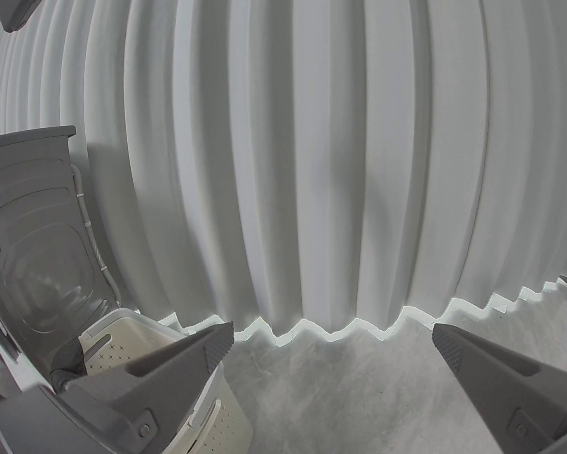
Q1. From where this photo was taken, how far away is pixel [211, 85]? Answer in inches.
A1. 21.1 inches

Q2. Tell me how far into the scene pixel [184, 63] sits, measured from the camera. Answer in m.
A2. 0.505 meters

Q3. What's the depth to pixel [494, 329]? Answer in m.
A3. 0.560 meters

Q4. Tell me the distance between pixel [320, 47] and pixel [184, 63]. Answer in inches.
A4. 15.1 inches

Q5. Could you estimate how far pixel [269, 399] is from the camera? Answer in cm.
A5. 56.7 centimeters

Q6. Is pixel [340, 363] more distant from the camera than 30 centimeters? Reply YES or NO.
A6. YES

